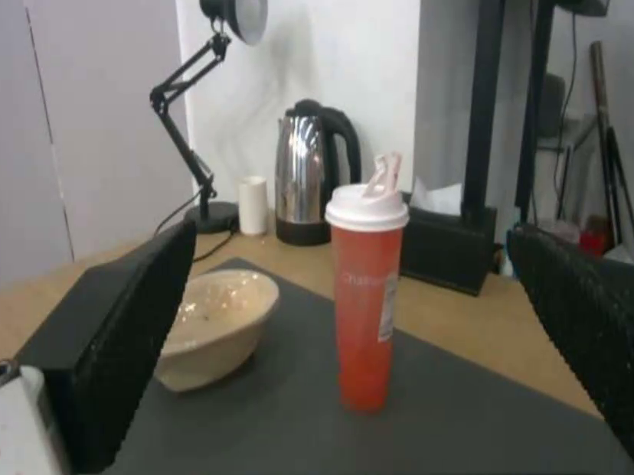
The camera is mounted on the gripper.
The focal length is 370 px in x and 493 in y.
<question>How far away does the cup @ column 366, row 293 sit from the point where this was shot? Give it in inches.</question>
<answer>15.4 inches</answer>
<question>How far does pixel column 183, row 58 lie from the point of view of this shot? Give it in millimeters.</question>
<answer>1225 millimeters</answer>
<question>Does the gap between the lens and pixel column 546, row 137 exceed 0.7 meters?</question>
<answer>yes</answer>
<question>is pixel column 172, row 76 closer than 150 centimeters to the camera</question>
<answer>yes</answer>
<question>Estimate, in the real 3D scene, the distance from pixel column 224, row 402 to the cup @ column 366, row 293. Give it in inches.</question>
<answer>8.0 inches</answer>
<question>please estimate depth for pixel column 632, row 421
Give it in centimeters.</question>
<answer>7.8 centimeters</answer>
